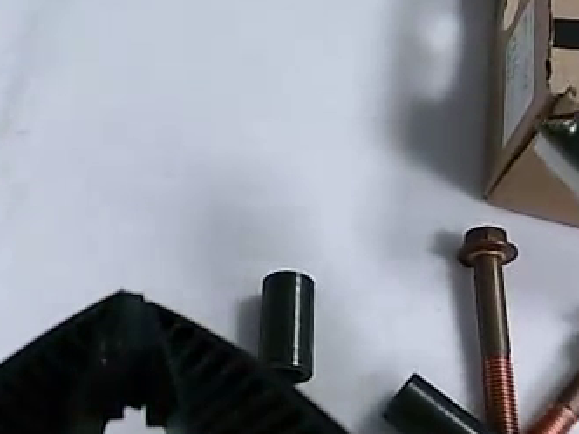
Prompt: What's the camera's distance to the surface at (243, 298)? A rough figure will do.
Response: Maybe 0.28 meters.

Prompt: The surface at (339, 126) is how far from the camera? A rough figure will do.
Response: The camera is 0.34 meters from the surface at (339, 126).

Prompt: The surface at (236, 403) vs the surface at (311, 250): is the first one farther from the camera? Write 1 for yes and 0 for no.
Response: 0

